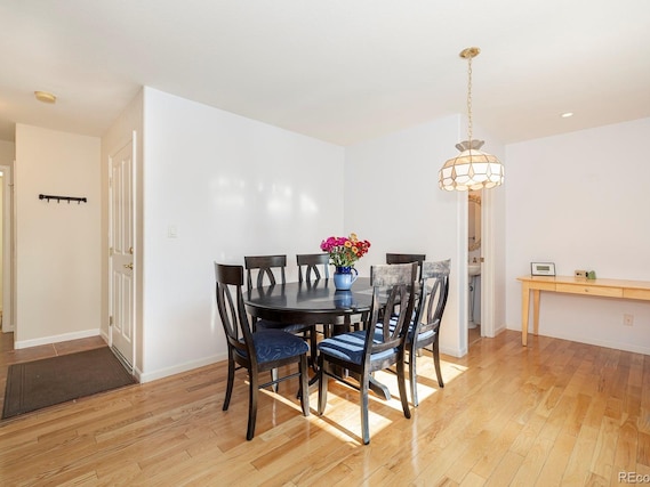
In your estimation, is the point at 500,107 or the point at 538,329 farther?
the point at 538,329

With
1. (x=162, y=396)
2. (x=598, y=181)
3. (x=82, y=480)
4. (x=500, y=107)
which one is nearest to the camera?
(x=82, y=480)

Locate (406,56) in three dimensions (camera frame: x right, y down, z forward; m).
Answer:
(0.54, -1.26, 2.19)

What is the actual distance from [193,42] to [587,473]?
3232 mm

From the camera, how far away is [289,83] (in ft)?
8.52

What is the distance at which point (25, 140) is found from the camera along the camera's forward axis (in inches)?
139

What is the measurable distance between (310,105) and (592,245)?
342 centimetres

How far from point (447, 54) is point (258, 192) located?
209cm

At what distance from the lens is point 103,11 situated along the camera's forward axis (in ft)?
5.81

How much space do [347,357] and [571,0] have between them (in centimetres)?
226

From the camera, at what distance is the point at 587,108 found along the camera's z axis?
3.02 metres

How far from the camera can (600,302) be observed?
3560mm

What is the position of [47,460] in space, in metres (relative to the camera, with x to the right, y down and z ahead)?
(-1.46, 1.14, 1.73)

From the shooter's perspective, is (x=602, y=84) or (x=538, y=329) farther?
(x=538, y=329)

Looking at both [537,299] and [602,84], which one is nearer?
[602,84]

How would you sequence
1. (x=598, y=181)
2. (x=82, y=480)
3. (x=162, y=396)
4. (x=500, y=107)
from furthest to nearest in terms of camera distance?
(x=598, y=181) > (x=500, y=107) > (x=162, y=396) > (x=82, y=480)

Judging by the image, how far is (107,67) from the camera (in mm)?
2352

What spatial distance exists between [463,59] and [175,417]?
305cm

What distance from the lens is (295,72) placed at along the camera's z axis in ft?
7.93

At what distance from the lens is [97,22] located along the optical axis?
1.85 m

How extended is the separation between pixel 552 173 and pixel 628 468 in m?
3.18

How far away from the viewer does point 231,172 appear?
3.21 meters

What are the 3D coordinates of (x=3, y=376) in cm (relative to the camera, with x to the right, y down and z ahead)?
(-268, 111, 274)
